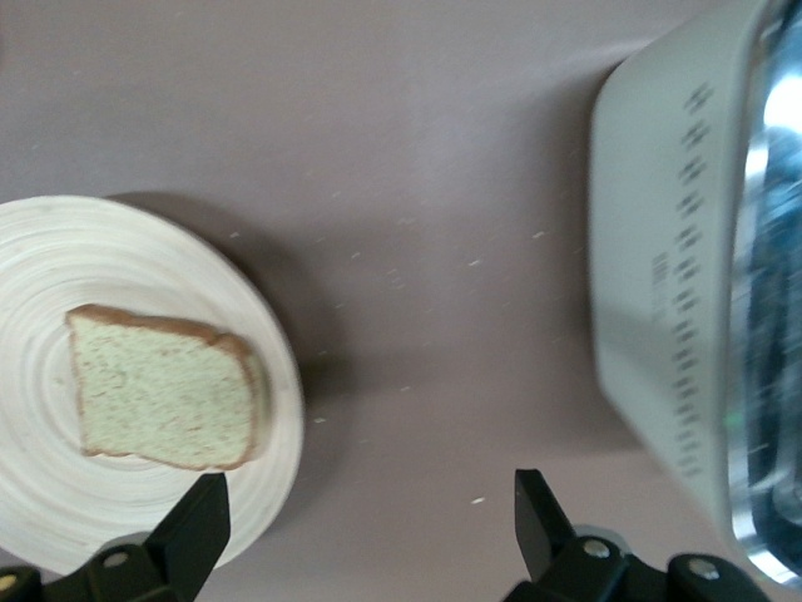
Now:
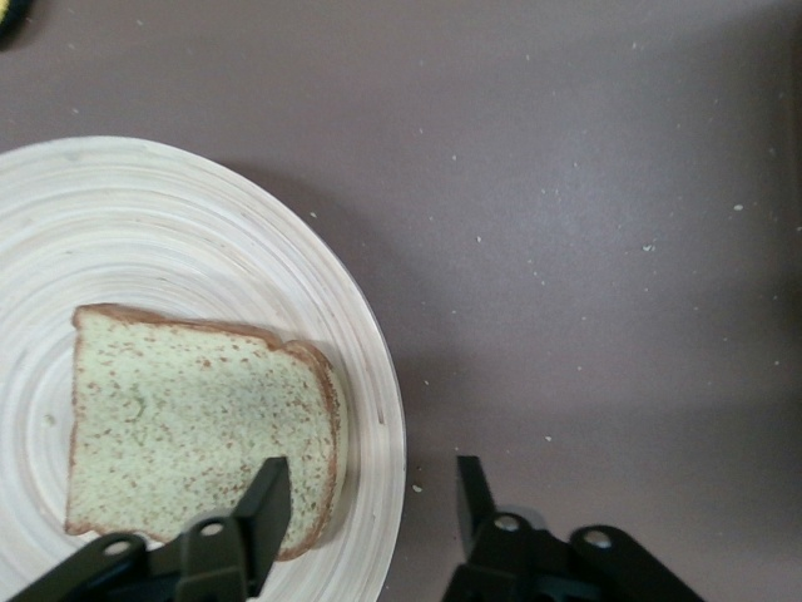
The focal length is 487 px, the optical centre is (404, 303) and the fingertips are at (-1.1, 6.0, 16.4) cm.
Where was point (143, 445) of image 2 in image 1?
[128, 402]
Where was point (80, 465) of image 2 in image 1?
[87, 414]
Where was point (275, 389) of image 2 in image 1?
[213, 370]
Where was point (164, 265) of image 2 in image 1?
[126, 279]
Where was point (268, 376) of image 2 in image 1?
[208, 362]
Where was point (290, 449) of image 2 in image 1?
[225, 407]
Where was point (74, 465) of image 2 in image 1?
[83, 414]
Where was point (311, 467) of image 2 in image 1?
[241, 417]
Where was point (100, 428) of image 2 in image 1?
[98, 391]
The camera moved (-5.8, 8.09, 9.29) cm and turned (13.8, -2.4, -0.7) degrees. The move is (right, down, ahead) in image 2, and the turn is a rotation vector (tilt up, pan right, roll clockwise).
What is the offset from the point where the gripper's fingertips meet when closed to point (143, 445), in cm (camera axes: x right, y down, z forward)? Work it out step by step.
Match in image 1: (128, 402)
Lens distortion: small
Without the rotation = (128, 402) rotated by (-13.8, 2.4, 0.7) degrees = (131, 525)
Shift in y = 525 - 445 = 80 px
Pixels from centre = 525 - 303 = 222 px
Depth = (focal length · move down - pixels from centre · move ahead) / shift = (487 · 8.09 - 222 · 9.29) / 80 = (3939.83 - 2062.38) / 80 = 1877.45 / 80 = 23.5 cm
Right of the camera ≈ -12.7 cm
Down from the camera ≈ 7.0 cm
From the fingertips = (right, down, depth) - fingertips = (-12.7, 7.0, 23.5) - (-1.1, 6.0, 16.4) = (-11.6, 1.0, 7.1) cm
Between the fingers? no
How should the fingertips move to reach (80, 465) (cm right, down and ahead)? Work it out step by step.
Match in image 1: (87, 414)
Lens distortion: small
Without the rotation = (87, 414) rotated by (-13.8, 2.4, 0.7) degrees = (87, 538)
Shift in y = 538 - 465 = 73 px
Pixels from centre = 538 - 303 = 235 px
Depth = (focal length · move down - pixels from centre · move ahead) / shift = (487 · 8.09 - 235 · 9.29) / 73 = (3939.83 - 2183.15) / 73 = 1756.68 / 73 = 24.1 cm
Right of the camera ≈ -16.2 cm
Down from the camera ≈ 8.2 cm
From the fingertips = (right, down, depth) - fingertips = (-16.2, 8.2, 24.1) - (-1.1, 6.0, 16.4) = (-15.1, 2.2, 7.7) cm
Between the fingers? no
